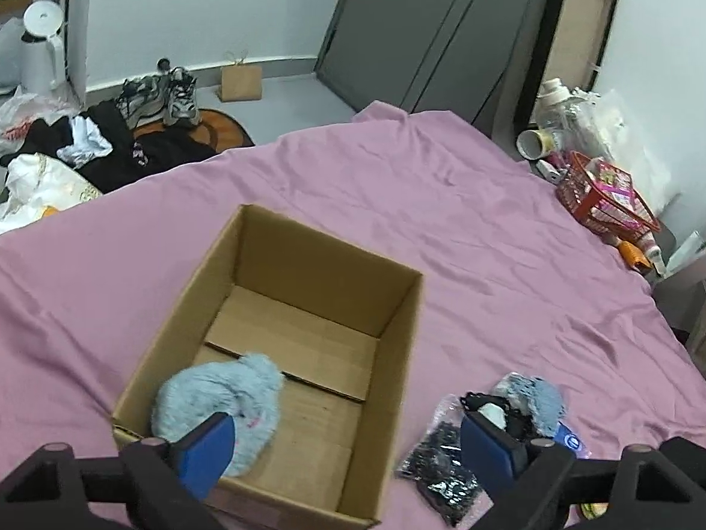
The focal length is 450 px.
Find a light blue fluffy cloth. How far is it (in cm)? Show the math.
Location: (245, 388)
Endpoints: (174, 375), (274, 432)
Size in pixels = √((274 − 174)² + (432 − 375)²) = 115 px
Physical size ≈ 6.9 cm
Depth = focal length × physical size / size in pixels = 450 × 6.9 / 115 = 27.0 cm
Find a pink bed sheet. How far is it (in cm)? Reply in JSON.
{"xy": [14, 349], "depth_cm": 28.2}
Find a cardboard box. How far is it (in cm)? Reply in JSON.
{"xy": [281, 290], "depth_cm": 37.8}
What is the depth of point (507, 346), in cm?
43.9
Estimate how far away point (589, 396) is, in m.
0.429
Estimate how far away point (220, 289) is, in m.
0.346
